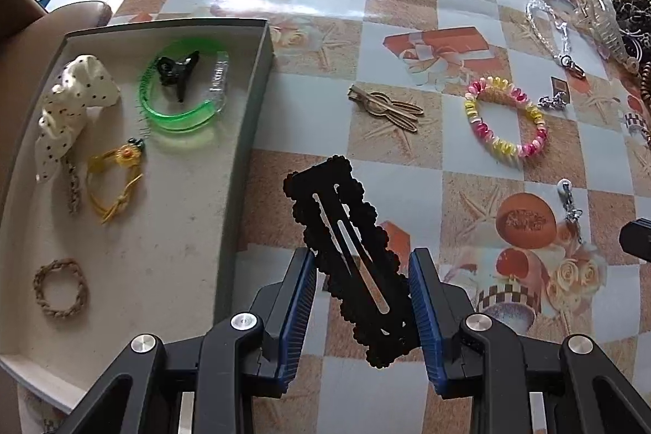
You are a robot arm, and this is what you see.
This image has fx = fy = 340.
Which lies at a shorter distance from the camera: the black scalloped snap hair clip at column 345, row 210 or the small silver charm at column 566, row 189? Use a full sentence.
Depth-wise, of the black scalloped snap hair clip at column 345, row 210 and the small silver charm at column 566, row 189, the nearer is the black scalloped snap hair clip.
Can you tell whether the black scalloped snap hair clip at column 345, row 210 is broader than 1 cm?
yes
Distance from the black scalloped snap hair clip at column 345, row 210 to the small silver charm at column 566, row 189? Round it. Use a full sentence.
The vector from the small silver charm at column 566, row 189 to the black scalloped snap hair clip at column 345, row 210 has a length of 20 cm.
